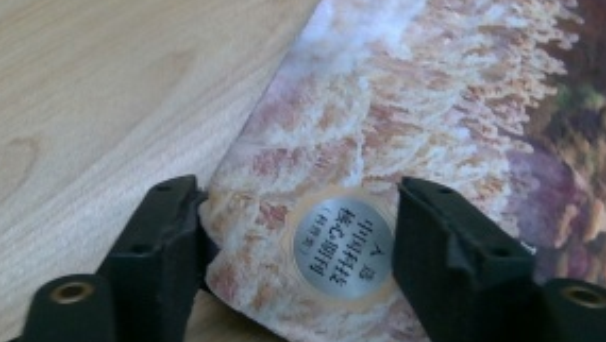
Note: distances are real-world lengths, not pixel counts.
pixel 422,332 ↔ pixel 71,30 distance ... 124 mm.
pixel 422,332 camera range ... 92 mm.
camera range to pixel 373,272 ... 94 mm.
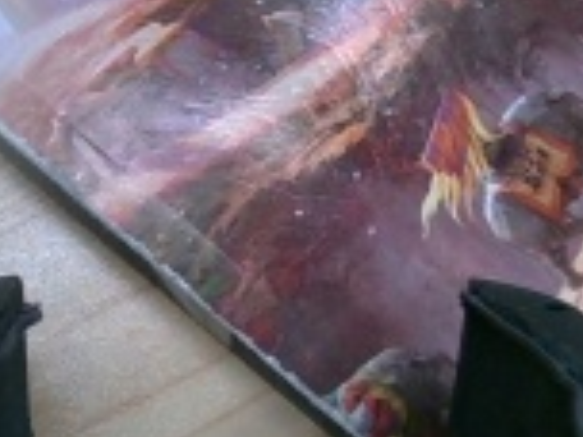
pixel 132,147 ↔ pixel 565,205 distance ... 66 mm.
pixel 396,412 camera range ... 112 mm.
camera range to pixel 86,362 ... 106 mm.
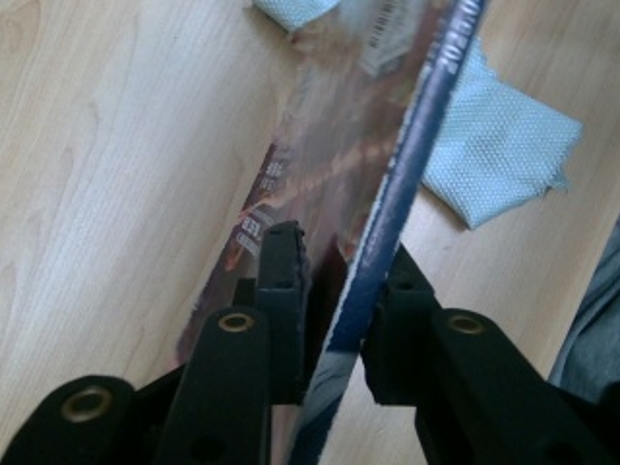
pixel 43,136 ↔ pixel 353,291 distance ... 269 mm.
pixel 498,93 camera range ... 272 mm.
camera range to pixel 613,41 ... 314 mm.
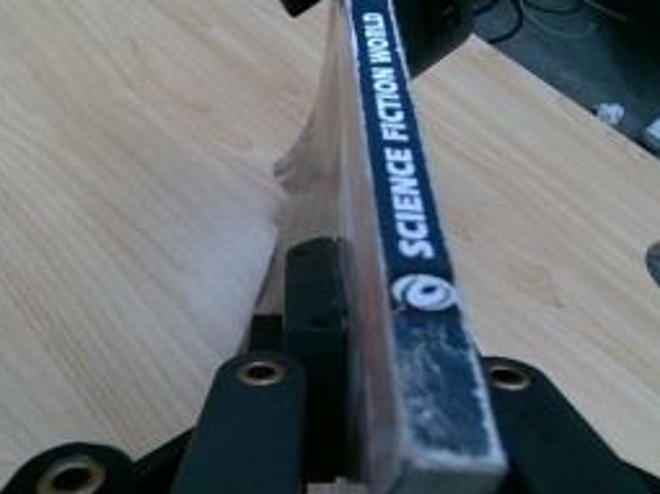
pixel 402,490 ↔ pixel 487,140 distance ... 397 mm.
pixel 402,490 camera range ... 51 mm.
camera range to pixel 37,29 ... 410 mm.
